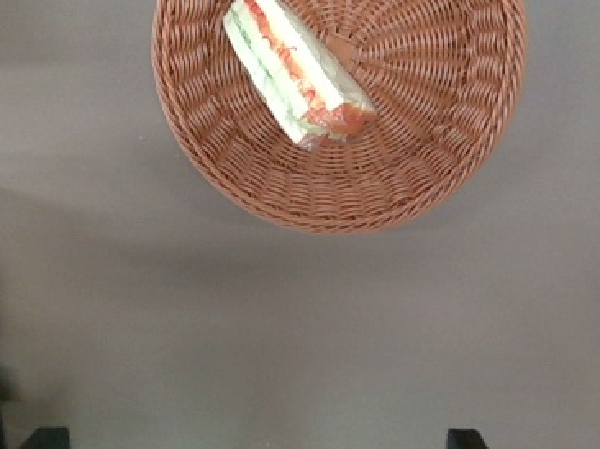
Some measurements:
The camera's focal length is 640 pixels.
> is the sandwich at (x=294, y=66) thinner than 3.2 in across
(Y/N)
Y.
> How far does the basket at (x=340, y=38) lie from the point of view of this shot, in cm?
52.5
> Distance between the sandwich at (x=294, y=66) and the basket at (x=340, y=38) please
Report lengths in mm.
87
